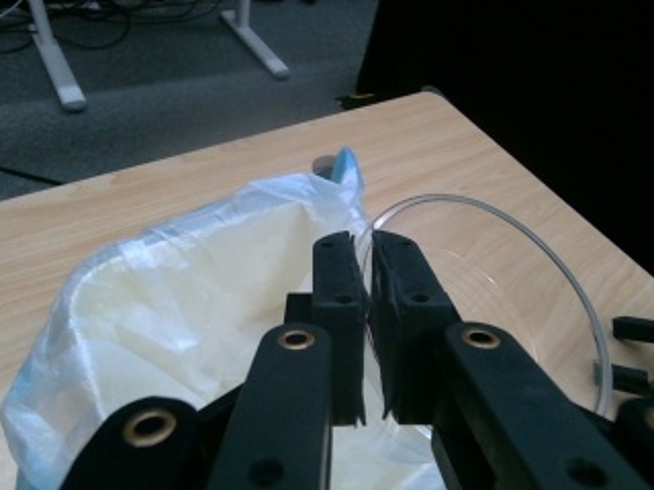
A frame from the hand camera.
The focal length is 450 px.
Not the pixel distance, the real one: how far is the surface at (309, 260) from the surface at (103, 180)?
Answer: 26.0 cm
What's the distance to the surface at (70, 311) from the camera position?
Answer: 19.3 cm
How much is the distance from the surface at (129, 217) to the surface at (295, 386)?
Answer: 39.2 cm
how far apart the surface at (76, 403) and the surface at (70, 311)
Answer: 4.1 cm
